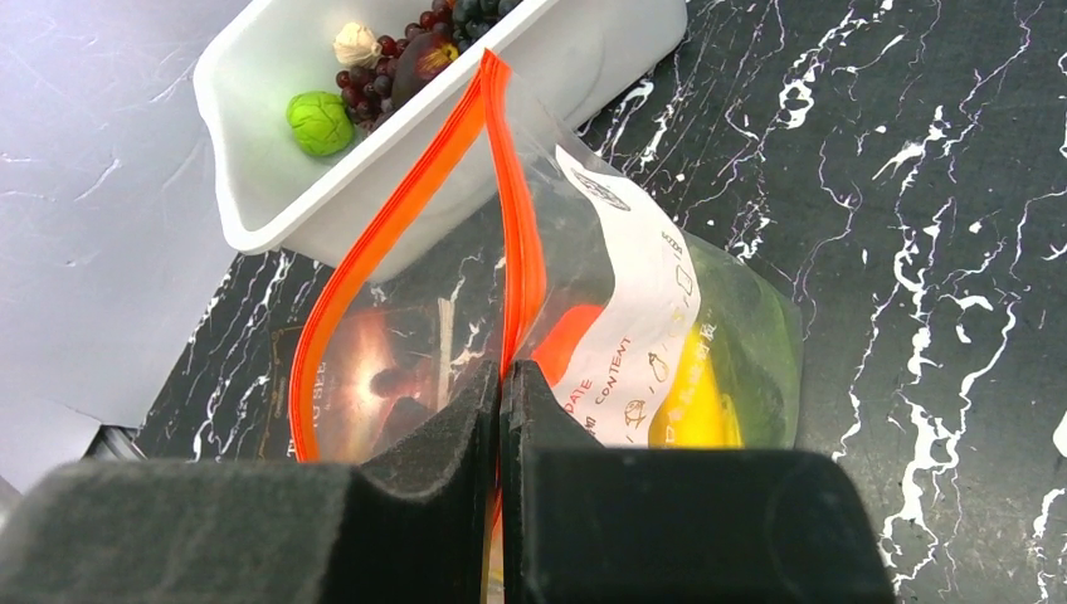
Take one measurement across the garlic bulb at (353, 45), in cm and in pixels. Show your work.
True span ≈ 4.8 cm
Edge pixels: (334, 45), (379, 45)
Span in pixels = 379 − 334 = 45 px
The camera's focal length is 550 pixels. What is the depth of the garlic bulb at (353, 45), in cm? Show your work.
Depth = focal length × true span ÷ span in pixels = 550 × 4.8 ÷ 45 = 58.7 cm
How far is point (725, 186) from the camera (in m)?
0.405
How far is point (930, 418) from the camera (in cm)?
29.9
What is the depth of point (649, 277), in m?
0.188
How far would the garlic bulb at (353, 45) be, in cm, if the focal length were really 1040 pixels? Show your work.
Depth = focal length × true span ÷ span in pixels = 1040 × 4.8 ÷ 45 = 110.9 cm
